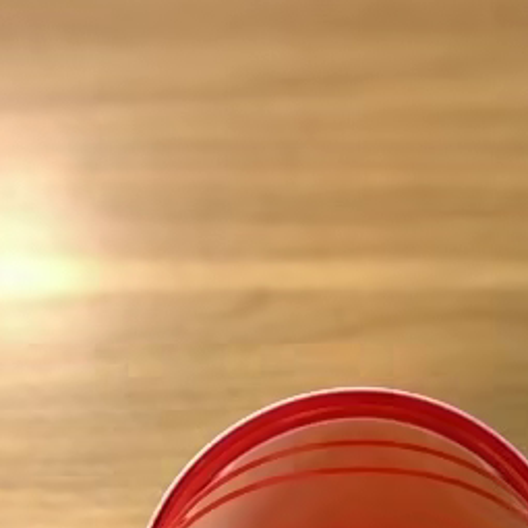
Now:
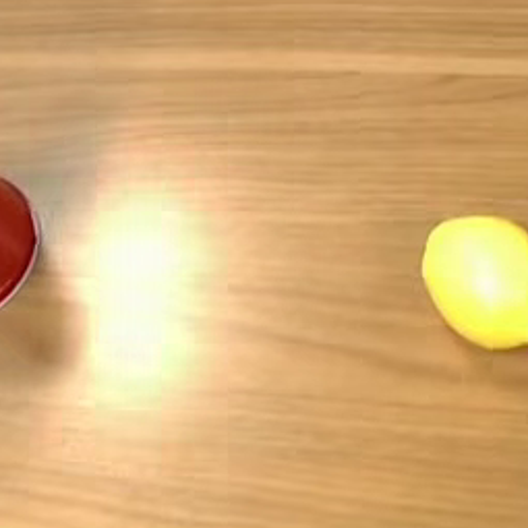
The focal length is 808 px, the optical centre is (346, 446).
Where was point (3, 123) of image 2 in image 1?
out of view
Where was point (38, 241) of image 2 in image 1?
out of view
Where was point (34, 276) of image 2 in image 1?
out of view
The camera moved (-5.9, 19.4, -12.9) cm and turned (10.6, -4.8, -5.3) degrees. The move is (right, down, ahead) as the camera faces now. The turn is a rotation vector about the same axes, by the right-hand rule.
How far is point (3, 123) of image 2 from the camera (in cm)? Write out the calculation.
In image 1: out of view, so can't triangulate
Depth by eye ≈ 44.1 cm
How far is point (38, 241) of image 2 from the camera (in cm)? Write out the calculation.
In image 1: out of view, so can't triangulate
Depth by eye ≈ 41.4 cm
